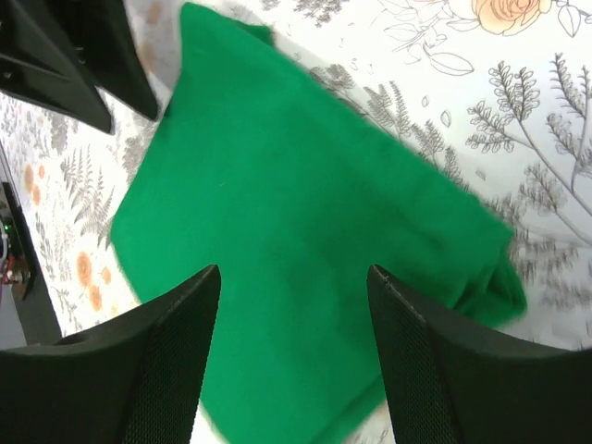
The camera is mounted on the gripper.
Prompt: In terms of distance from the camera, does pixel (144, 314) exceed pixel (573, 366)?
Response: yes

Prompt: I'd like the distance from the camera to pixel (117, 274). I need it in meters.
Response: 0.357 m

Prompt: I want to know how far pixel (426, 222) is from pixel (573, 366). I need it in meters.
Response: 0.117 m

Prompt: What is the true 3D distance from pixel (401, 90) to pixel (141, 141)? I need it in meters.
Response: 0.239 m

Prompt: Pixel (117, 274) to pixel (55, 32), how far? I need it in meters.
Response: 0.223 m

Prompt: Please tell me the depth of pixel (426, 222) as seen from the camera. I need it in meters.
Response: 0.155 m

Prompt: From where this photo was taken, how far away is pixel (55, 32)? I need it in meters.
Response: 0.206 m

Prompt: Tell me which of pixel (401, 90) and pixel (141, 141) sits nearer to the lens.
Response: pixel (401, 90)

